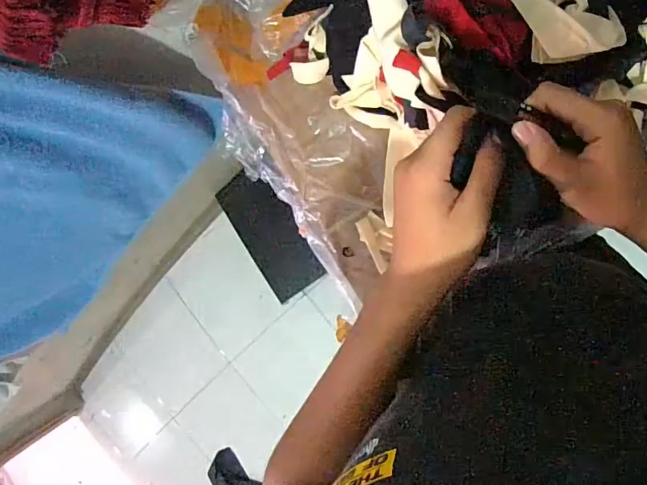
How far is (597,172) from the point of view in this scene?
0.286 meters

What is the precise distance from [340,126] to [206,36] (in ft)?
0.773

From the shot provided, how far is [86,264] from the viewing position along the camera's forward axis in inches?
38.46

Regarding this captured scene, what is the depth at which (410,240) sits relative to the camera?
13.37 inches

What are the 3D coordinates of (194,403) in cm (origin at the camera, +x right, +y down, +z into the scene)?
(-54.1, 60.5, 184.5)

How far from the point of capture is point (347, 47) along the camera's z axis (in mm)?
649

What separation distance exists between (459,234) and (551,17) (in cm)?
29.9

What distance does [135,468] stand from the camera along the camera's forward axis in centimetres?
209.9

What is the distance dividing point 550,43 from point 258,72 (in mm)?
425

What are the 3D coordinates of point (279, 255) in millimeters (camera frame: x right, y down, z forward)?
(-143, 39, 1582)

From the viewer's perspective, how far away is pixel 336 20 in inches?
24.99

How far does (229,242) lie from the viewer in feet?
5.374

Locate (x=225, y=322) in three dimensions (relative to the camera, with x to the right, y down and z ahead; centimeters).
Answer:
(-34.9, 26.7, 168.7)

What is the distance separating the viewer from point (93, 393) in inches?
80.69

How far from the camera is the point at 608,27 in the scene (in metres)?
0.458

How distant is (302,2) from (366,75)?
139 mm
